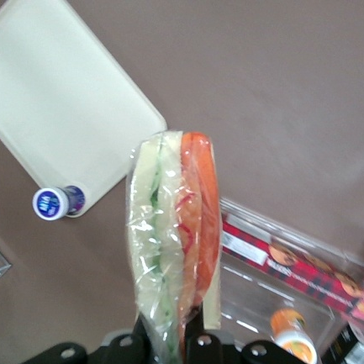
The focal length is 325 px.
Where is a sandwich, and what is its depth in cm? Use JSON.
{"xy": [174, 228], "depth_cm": 13.6}
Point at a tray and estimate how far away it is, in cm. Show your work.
Location: (50, 92)
Opposite edges: (3, 142), (110, 53)
Size in pixels = √((110 − 3)² + (142 − 53)²) = 139 px
Actual size ≈ 27.0 cm
Distance from the camera = focal length × actual size / size in pixels = 325 × 27.0 / 139 = 63.1 cm
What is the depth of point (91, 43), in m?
0.573
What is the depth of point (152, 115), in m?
0.571
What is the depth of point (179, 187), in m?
0.142
